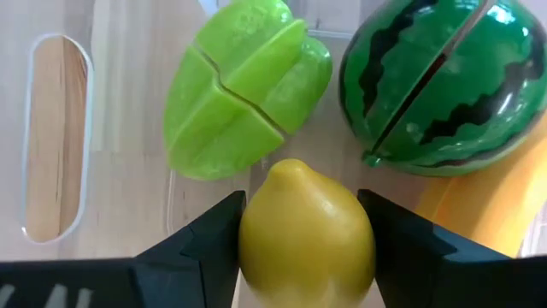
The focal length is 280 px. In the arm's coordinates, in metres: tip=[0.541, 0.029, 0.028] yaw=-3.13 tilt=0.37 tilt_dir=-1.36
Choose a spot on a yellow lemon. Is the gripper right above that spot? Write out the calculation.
Yellow lemon: pixel (307, 226)
Where the gripper would land: (303, 202)
Error right in the picture ≈ 0.000 m
Error up in the picture ≈ 0.000 m
Picture right, in the arm's axes = (cos(yaw), sin(yaw)) = (cos(-3.13), sin(-3.13)) = (-1.000, -0.012)
Picture up, in the arm's axes = (-sin(yaw), cos(yaw)) = (0.012, -1.000)
Move = error right * picture right + error up * picture up = 0.000 * (-1.000, -0.012) + 0.000 * (0.012, -1.000) = (0.000, 0.000) m
Goal = tip + move = (0.541, 0.029) + (0.000, 0.000) = (0.541, 0.029) m
Length of the move = sqrt(0.000^2 + 0.000^2) = 0.000 m
Lined up (within 0.02 m)? 0.000 < 0.02, so yes
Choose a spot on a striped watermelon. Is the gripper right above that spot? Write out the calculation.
Striped watermelon: pixel (444, 85)
Where the gripper would land: (303, 202)
Error right in the picture ≈ 0.039 m
Error up in the picture ≈ 0.039 m
Picture right, in the arm's axes = (cos(yaw), sin(yaw)) = (cos(-3.13), sin(-3.13)) = (-1.000, -0.012)
Picture up, in the arm's axes = (-sin(yaw), cos(yaw)) = (0.012, -1.000)
Move = error right * picture right + error up * picture up = 0.039 * (-1.000, -0.012) + 0.039 * (0.012, -1.000) = (-0.039, -0.039) m
Goal = tip + move = (0.541, 0.029) + (-0.039, -0.039) = (0.502, -0.010) m
Length of the move = sqrt((-0.039)^2 + (-0.039)^2) = 0.055 m
Lined up (within 0.02 m)? 0.055 >= 0.02, so no
